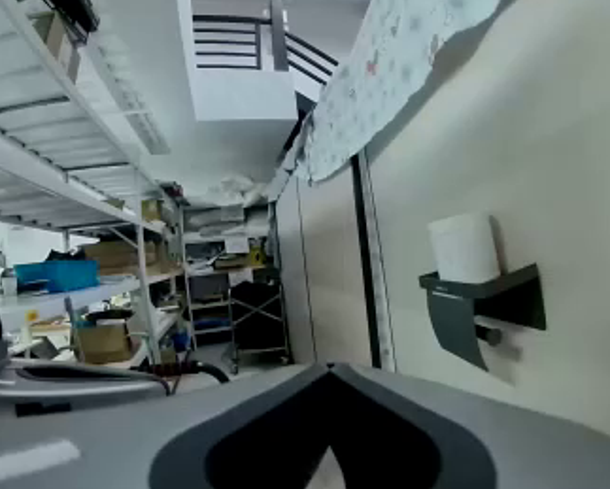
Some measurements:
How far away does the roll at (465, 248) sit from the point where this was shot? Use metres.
Somewhere near 0.376 m.
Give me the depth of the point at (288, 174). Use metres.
It's 2.052 m away.
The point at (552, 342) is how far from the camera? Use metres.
About 0.298 m from the camera.
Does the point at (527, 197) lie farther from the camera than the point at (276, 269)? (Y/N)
N
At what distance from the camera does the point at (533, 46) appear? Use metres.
Maybe 0.247 m.
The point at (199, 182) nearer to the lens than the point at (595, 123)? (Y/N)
N
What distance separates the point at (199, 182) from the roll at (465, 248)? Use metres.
Somewhere around 3.621 m.
